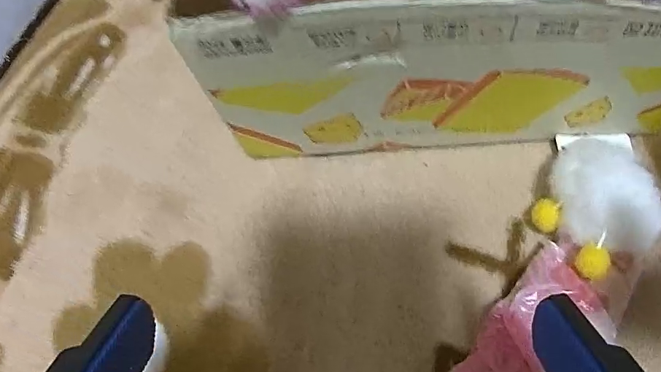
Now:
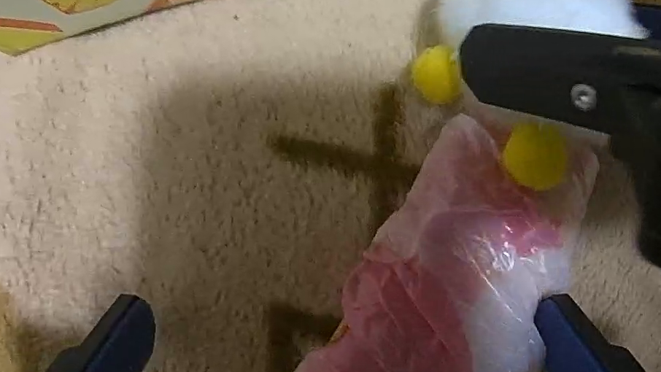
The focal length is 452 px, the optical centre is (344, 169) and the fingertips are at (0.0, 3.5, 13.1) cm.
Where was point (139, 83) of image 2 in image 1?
[357, 196]
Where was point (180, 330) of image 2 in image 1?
[377, 354]
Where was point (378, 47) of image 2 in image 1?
[511, 194]
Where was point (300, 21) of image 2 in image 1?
[465, 172]
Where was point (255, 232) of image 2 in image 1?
[432, 299]
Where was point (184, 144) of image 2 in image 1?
[390, 240]
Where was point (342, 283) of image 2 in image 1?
[478, 330]
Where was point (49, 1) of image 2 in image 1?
[308, 133]
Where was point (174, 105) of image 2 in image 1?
[383, 214]
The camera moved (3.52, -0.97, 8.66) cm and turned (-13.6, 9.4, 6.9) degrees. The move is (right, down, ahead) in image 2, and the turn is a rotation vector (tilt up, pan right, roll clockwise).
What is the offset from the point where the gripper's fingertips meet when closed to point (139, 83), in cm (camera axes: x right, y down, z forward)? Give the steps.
Match in image 1: (357, 196)
Lens distortion: too large to triangulate
Depth by eye ≈ 13.3 cm
Right of the camera ≈ -6.6 cm
Down from the camera ≈ -2.8 cm
Offset = (right, down, depth) - fingertips = (-6.6, -2.8, 13.3) - (0.0, 3.5, 13.1) = (-6.6, -6.3, 0.2) cm
Between the fingers? no
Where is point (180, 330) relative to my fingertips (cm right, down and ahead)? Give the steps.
Match in image 1: (377, 354)
Lens distortion: too large to triangulate
Depth by eye ≈ 11.4 cm
Right of the camera ≈ -4.6 cm
Down from the camera ≈ 4.5 cm
Offset = (right, down, depth) - fingertips = (-4.6, 4.5, 11.4) - (0.0, 3.5, 13.1) = (-4.6, 1.0, -1.7) cm
Between the fingers? maybe
